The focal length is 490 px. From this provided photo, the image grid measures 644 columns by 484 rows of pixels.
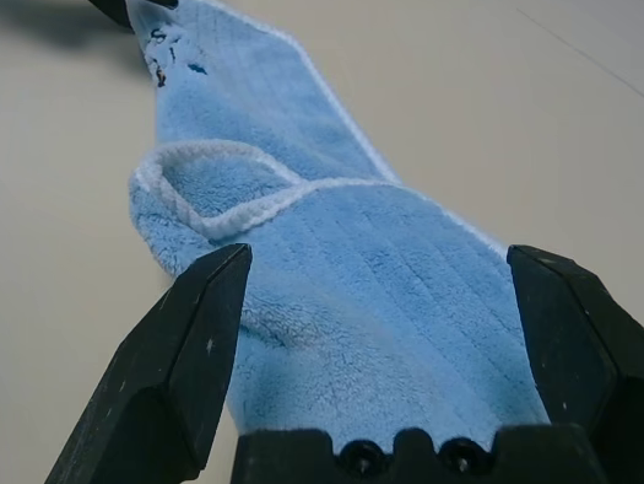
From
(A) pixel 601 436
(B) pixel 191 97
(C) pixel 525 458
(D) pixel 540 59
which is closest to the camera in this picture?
(C) pixel 525 458

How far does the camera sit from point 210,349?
0.10m

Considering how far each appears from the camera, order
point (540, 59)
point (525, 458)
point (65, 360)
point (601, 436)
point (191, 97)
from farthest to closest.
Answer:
point (540, 59), point (191, 97), point (65, 360), point (601, 436), point (525, 458)

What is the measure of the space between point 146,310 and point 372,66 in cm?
24.1

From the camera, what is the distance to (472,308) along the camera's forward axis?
0.562 feet

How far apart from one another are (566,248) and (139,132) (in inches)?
9.17

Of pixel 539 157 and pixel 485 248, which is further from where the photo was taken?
pixel 539 157

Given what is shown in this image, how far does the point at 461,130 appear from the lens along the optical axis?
1.009 ft

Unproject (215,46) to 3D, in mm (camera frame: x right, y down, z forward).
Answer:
(-68, -124, 303)

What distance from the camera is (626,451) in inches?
3.07

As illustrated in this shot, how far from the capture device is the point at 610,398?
0.08 meters

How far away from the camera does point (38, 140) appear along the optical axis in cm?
23.8

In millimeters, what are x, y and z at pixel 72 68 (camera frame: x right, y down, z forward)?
(-147, -103, 283)

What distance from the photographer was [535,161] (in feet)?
0.99

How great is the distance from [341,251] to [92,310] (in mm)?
97

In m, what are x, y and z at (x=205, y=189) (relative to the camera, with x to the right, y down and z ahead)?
(-0.046, -0.021, 0.193)

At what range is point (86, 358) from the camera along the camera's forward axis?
17.1cm

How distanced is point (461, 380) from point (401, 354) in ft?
0.07

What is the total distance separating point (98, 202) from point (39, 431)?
10.2cm

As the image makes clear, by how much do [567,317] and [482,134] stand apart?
0.787 feet

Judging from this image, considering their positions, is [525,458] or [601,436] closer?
[525,458]

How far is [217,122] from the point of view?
0.24 metres

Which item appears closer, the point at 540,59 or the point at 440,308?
the point at 440,308
